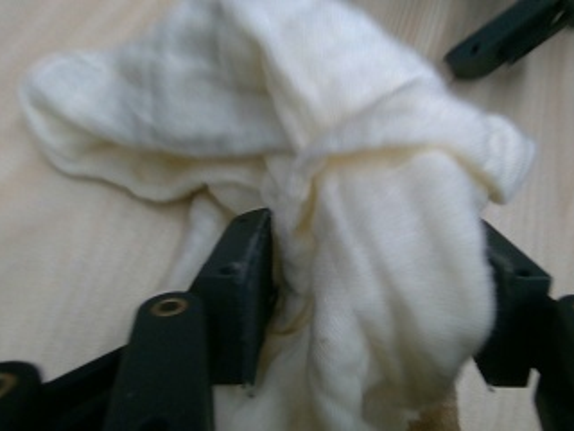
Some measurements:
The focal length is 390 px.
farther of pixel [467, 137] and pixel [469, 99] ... pixel [469, 99]
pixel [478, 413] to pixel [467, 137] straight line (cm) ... 10
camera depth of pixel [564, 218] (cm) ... 15
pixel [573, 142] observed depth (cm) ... 16
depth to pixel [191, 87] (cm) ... 10
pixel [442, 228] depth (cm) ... 6
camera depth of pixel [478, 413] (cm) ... 12
